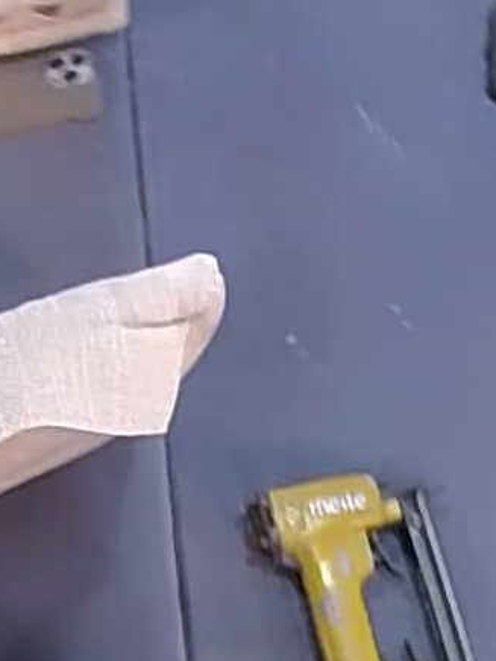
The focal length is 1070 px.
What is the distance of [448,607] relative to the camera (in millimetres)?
785

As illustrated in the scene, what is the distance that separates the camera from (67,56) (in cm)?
100.6

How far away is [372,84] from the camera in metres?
1.038

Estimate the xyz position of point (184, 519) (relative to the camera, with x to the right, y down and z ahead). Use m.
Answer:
(-0.051, 0.149, 0.843)

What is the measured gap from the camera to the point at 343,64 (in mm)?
1050

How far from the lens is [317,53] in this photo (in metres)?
1.059

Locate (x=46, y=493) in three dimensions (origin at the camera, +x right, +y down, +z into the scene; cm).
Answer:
(-14.9, 12.0, 77.6)

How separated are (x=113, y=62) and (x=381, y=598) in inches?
21.61

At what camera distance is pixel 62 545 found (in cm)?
77.8

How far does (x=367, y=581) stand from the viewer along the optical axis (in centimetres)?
79.7

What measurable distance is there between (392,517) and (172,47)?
1.718 ft

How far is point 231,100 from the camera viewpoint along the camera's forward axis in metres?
1.035

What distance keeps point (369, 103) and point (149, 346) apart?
62.1cm

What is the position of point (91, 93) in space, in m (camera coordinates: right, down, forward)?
(-0.148, -0.224, 1.000)

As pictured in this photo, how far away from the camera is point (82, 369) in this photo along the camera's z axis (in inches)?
17.79

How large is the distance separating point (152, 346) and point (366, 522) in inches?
14.89

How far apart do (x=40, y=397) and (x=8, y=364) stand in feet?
0.075
